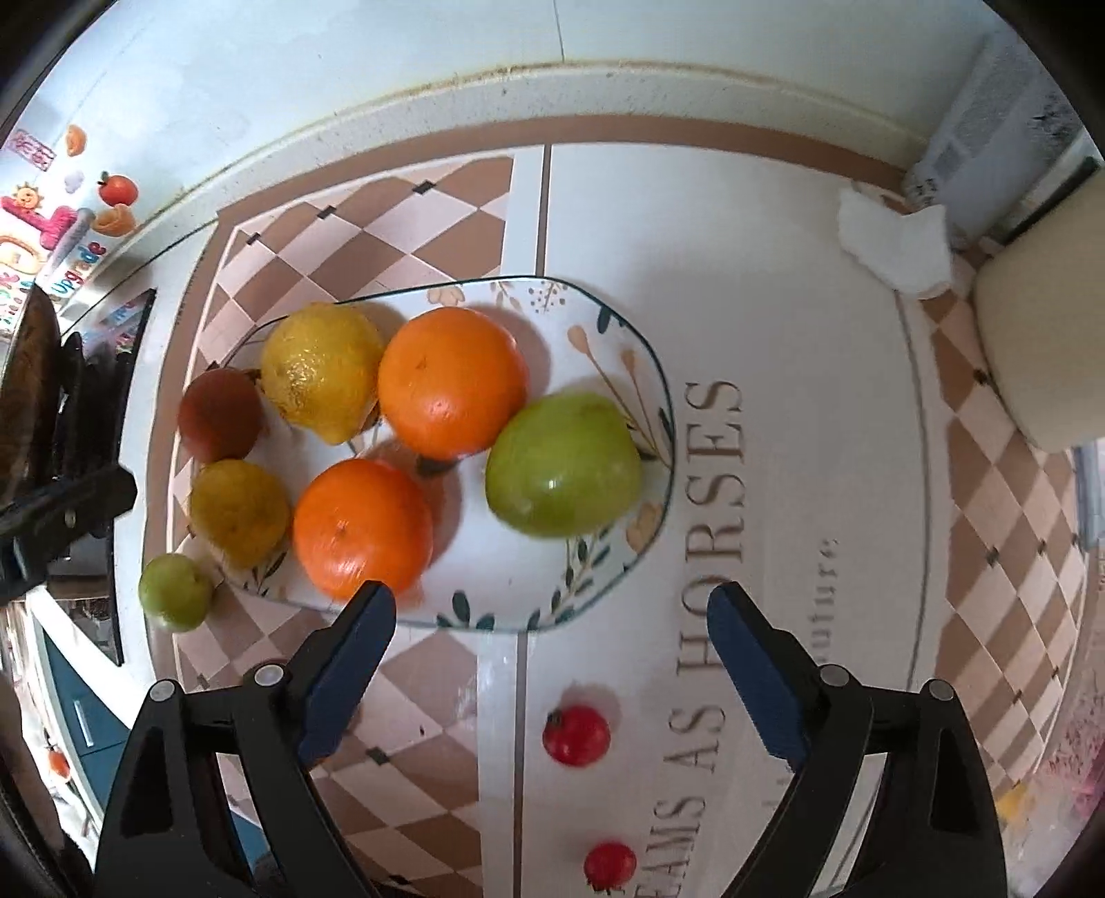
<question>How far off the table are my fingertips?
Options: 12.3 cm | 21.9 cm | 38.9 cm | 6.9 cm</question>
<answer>6.9 cm</answer>
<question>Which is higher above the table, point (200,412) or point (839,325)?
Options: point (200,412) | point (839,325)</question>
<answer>point (200,412)</answer>
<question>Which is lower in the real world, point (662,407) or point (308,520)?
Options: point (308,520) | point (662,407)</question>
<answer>point (662,407)</answer>
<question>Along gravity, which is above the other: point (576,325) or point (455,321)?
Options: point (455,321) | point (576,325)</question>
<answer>point (455,321)</answer>
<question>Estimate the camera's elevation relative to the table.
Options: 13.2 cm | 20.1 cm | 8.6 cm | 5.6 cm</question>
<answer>20.1 cm</answer>
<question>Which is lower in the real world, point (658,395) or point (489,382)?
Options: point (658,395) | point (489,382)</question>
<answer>point (658,395)</answer>
